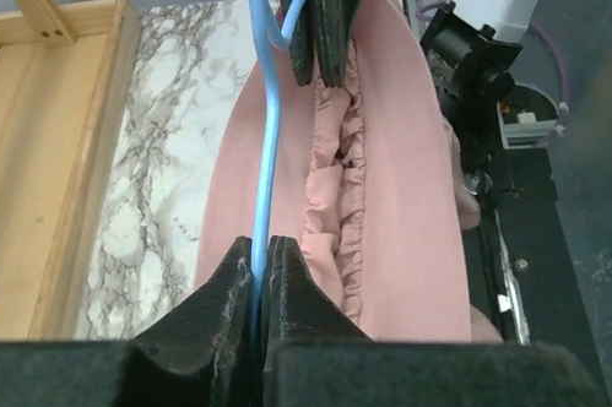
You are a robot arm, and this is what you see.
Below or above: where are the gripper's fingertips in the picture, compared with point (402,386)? above
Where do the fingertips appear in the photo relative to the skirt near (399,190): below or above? below
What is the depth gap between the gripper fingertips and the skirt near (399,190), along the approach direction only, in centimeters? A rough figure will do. about 6 cm
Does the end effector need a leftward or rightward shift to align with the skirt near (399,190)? right
